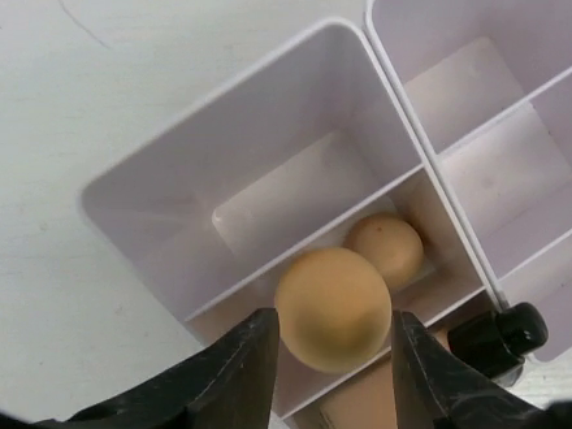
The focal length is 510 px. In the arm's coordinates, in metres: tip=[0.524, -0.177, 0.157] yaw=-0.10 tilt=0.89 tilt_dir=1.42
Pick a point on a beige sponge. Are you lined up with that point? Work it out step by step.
Beige sponge: at (330, 303)
Spot straight below the gripper: (332, 316)
Gap right in the image ≈ 0.000 m
Gap up in the image ≈ 0.005 m
Image right, in the arm's axes = (cos(yaw), sin(yaw)) = (cos(-0.10), sin(-0.10)) = (0.995, -0.100)
Image up, in the arm's axes = (-sin(yaw), cos(yaw)) = (0.100, 0.995)
Move = gap right × image right + gap up × image up = 0.000 × (0.995, -0.100) + 0.005 × (0.100, 0.995) = (0.001, 0.005) m
Target = tip + move = (0.524, -0.177) + (0.001, 0.005) = (0.525, -0.172) m
Distance to move = √(0.001² + 0.005²) = 0.005 m
Lined up (within 0.02 m)? 0.005 < 0.02, so yes
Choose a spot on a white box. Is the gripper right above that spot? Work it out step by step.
White box: at (154, 194)
Spot straight below the gripper: (332, 316)
Gap right in the image ≈ -0.058 m
Gap up in the image ≈ 0.040 m
Image right, in the arm's axes = (cos(yaw), sin(yaw)) = (cos(-0.10), sin(-0.10)) = (0.995, -0.100)
Image up, in the arm's axes = (-sin(yaw), cos(yaw)) = (0.100, 0.995)
Move = gap right × image right + gap up × image up = -0.058 × (0.995, -0.100) + 0.040 × (0.100, 0.995) = (-0.054, 0.046) m
Target = tip + move = (0.524, -0.177) + (-0.054, 0.046) = (0.470, -0.131) m
Distance to move = √((-0.054)² + 0.046²) = 0.071 m
Lined up (within 0.02 m)? 0.071 ≥ 0.02, so no
